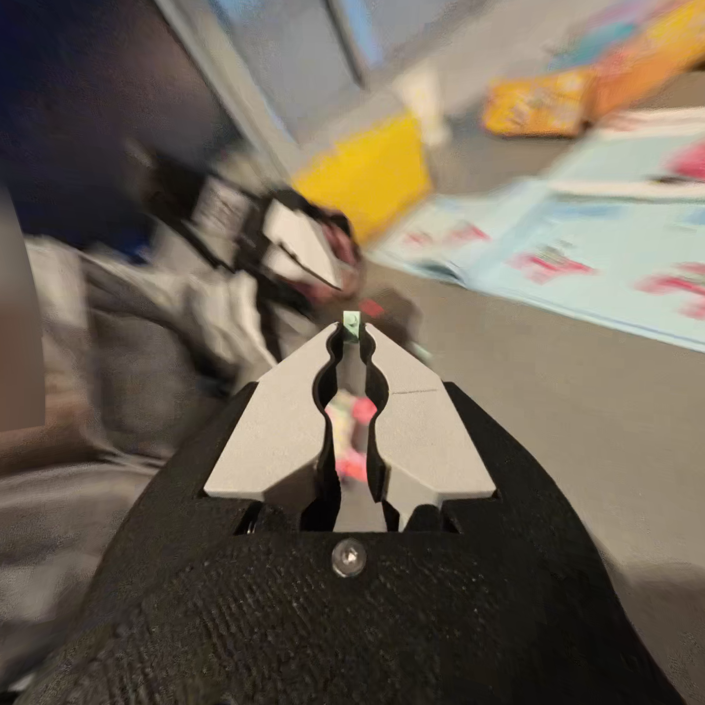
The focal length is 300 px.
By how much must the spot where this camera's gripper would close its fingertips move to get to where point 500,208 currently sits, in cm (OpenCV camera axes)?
(14.6, -12.8, 13.8)

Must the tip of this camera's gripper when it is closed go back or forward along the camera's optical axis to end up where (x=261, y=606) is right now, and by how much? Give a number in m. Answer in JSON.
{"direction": "back", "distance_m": 0.109}

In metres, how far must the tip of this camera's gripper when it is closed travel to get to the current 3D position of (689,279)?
0.21

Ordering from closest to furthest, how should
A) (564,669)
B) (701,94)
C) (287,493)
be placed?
(564,669) < (287,493) < (701,94)

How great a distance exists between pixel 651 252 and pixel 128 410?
0.44m

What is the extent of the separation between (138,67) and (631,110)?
1656mm

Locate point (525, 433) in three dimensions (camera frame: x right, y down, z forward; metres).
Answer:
(0.102, 0.047, 0.173)

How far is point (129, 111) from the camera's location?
1.23 meters

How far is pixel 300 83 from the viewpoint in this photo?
2.34 m

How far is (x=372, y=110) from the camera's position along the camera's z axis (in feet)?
7.94

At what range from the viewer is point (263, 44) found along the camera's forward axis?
220.5 cm

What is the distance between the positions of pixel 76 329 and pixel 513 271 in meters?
0.40

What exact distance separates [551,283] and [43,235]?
2186 mm

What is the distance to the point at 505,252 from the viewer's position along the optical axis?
28.1cm

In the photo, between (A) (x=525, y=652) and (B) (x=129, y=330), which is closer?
(A) (x=525, y=652)

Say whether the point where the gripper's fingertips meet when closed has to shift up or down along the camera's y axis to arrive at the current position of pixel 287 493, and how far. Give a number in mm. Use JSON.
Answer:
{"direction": "down", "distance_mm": 45}

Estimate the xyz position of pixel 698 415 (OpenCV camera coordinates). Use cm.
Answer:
(16.5, 3.0, 14.1)

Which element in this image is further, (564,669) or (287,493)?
(287,493)

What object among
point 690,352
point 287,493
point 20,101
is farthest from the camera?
point 20,101

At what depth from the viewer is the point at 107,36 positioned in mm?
1106

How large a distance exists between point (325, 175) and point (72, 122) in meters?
1.46

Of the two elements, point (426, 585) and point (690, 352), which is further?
point (690, 352)

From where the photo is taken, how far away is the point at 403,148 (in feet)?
1.39

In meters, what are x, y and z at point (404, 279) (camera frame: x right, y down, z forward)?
(0.060, -0.085, 0.345)

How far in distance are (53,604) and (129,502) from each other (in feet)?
0.22

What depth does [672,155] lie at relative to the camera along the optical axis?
0.25 m

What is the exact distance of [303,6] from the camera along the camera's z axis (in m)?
2.08
